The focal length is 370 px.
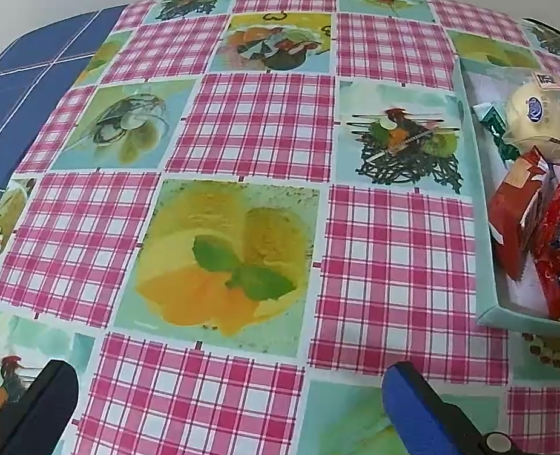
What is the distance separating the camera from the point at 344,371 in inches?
7.24

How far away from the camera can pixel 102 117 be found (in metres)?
0.316

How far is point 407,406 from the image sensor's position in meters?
0.089

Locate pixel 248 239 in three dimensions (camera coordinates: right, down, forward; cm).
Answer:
(-2.0, 0.8, 23.2)

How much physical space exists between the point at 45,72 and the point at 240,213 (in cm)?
37.9

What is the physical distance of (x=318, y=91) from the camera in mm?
303

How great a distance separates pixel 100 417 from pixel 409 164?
262 millimetres

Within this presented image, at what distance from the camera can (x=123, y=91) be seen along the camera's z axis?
333mm

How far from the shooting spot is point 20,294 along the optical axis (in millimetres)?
221

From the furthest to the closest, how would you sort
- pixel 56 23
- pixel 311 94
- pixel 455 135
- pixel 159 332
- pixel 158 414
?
pixel 56 23
pixel 311 94
pixel 455 135
pixel 159 332
pixel 158 414

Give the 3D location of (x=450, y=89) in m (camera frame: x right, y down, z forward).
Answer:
(0.158, -0.126, 0.298)

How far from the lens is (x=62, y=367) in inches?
3.06

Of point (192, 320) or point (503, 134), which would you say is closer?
point (192, 320)

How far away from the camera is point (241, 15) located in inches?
15.08

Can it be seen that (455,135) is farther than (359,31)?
No

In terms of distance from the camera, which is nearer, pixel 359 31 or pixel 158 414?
pixel 158 414

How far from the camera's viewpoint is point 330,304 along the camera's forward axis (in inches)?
8.10

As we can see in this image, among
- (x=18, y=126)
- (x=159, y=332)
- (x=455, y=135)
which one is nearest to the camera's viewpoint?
(x=159, y=332)

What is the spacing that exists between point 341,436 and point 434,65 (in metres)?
0.321

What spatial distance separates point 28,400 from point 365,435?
0.158 m

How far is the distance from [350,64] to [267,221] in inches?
7.27

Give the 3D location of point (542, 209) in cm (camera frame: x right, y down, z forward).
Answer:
(16.0, -1.4, 18.4)

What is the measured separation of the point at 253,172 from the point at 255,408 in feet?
0.516
